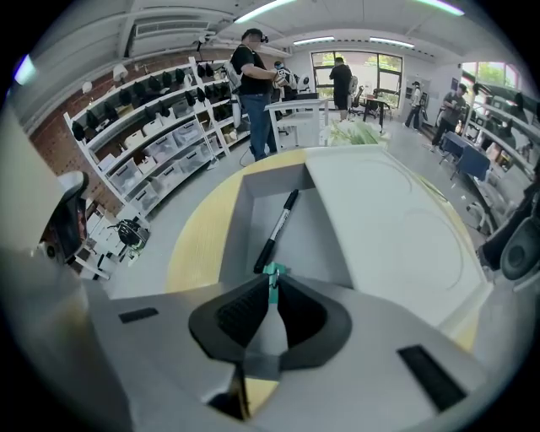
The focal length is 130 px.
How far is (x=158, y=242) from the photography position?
1185 mm

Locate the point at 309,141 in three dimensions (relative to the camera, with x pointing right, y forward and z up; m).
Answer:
(0.637, 2.078, 1.267)

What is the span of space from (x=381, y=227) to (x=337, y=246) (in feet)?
0.226

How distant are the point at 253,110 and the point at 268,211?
1522mm

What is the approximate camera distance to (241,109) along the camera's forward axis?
4.062 feet

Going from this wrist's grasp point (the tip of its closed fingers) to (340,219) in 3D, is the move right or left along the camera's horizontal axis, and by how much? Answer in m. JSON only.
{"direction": "right", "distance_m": 0.063}

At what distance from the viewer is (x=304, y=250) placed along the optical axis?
0.508 ft

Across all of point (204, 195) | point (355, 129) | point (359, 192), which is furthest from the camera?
point (204, 195)

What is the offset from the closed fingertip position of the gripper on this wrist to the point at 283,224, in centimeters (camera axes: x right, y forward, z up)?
(2.2, 7.9, 3.3)

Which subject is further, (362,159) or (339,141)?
(339,141)

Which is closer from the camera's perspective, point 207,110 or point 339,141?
point 339,141

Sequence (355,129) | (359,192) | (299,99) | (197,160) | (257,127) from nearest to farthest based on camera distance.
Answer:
(359,192)
(355,129)
(299,99)
(257,127)
(197,160)

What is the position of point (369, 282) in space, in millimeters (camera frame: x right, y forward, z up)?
(62, 64, -46)

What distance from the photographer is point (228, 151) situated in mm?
2297

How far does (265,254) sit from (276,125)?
1.532 metres

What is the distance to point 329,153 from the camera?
0.165 metres

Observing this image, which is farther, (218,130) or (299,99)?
(218,130)

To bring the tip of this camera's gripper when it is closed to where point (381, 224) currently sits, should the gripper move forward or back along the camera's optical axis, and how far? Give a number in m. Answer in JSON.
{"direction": "back", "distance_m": 0.022}

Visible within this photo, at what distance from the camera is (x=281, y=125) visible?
130.6cm

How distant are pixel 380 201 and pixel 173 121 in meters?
2.423

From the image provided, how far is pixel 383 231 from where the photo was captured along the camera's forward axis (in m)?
0.081

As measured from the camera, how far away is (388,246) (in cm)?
7.3

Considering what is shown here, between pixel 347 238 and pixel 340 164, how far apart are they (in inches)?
4.10

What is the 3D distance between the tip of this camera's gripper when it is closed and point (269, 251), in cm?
4.6

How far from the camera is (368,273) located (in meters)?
0.067

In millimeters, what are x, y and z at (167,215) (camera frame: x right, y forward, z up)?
(-1492, 1471, -59)

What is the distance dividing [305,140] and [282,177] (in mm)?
2363
